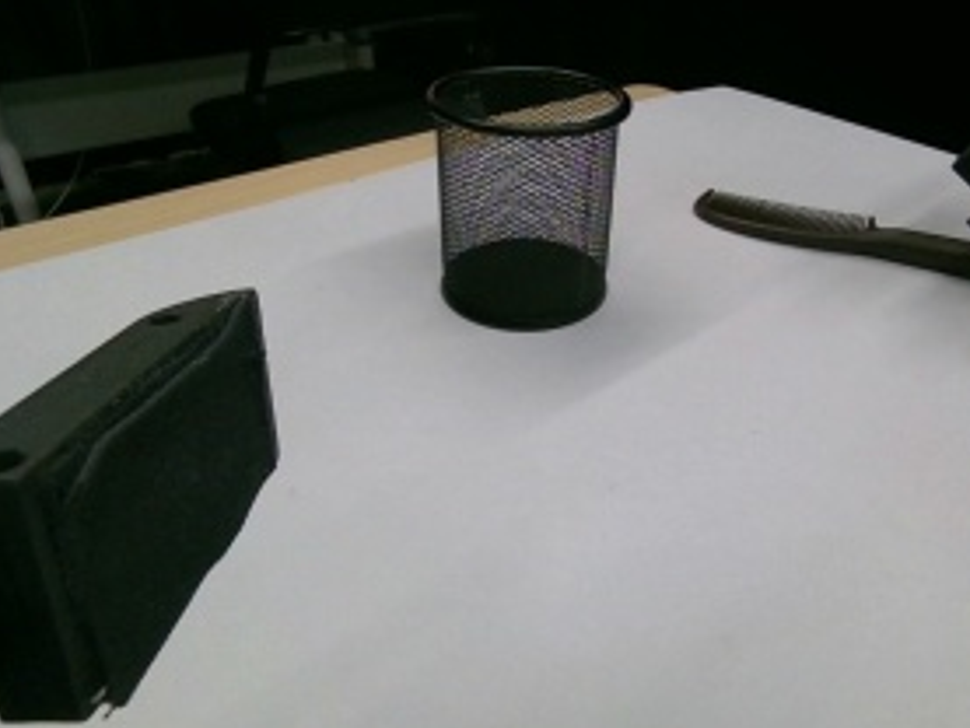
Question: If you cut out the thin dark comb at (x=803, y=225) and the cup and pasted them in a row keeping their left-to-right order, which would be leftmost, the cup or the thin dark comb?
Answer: The cup

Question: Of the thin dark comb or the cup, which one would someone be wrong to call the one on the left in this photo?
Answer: The thin dark comb

